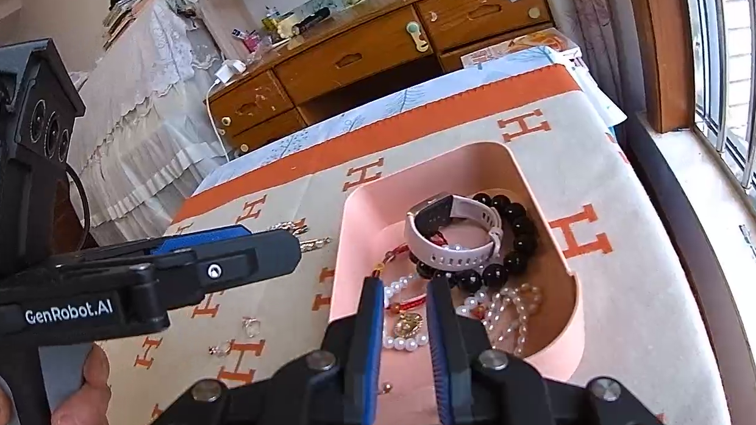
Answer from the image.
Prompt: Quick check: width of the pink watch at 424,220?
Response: roughly 5.9cm

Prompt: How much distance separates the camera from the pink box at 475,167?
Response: roughly 28.1cm

